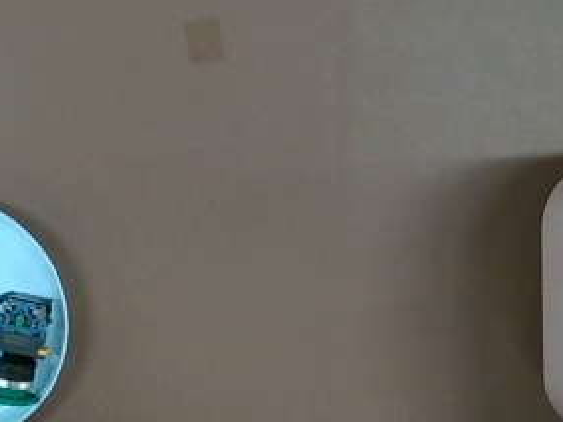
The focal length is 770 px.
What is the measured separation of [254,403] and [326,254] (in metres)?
0.122

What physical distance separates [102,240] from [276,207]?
5.06 inches

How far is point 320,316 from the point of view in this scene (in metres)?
0.564

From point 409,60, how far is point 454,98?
0.041m

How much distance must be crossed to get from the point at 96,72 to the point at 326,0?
0.167 metres

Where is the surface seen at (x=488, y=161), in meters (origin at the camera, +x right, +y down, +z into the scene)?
(0.144, -0.033, 0.568)

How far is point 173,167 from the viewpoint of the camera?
552 millimetres

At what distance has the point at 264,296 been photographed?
560 mm

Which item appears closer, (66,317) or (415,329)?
(66,317)

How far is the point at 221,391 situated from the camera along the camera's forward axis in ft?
1.839

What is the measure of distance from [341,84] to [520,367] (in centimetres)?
24.4

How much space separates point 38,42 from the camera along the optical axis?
543 millimetres

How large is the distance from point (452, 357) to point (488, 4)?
0.813 feet

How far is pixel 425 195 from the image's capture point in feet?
1.856

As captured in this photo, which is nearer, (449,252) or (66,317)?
(66,317)

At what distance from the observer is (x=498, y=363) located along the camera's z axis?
57.4cm

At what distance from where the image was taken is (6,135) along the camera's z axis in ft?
1.782

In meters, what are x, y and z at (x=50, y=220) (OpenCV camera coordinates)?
(-0.168, 0.007, 0.548)

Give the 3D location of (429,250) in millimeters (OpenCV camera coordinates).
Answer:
(105, 30, 567)

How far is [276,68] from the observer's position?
0.555 m
